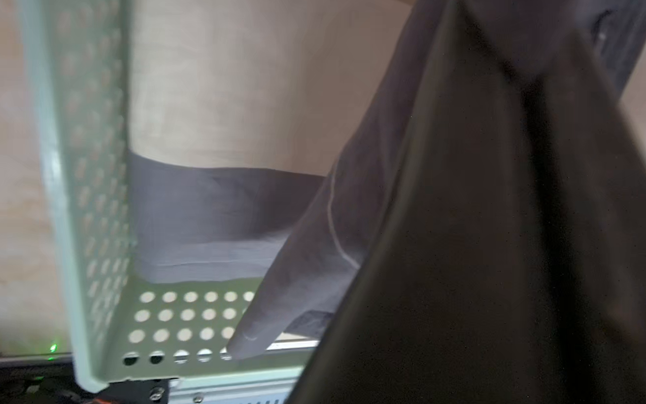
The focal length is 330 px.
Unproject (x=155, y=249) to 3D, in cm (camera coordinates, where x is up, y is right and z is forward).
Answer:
(-3.0, -11.6, 24.9)

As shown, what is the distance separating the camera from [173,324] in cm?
25.9

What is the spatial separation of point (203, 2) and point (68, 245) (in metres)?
0.131

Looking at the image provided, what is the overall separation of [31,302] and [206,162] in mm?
193

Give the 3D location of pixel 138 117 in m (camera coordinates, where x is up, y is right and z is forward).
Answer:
(0.046, -0.104, 0.198)

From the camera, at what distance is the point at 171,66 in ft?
0.593

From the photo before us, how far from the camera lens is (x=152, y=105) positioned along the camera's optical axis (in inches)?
7.61

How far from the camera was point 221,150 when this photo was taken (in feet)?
0.695

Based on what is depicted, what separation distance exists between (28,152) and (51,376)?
210mm

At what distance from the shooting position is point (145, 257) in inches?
9.97

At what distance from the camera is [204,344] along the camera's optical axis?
0.855ft

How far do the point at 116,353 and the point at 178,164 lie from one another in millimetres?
133

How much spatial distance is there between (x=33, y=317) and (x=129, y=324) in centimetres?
10.5

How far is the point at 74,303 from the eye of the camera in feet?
0.655

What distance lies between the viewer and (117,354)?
0.814 feet

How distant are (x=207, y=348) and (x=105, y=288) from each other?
3.13 inches

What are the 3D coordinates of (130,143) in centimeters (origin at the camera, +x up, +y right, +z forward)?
(3.3, -11.4, 20.8)

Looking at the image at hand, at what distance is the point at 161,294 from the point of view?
0.864 ft
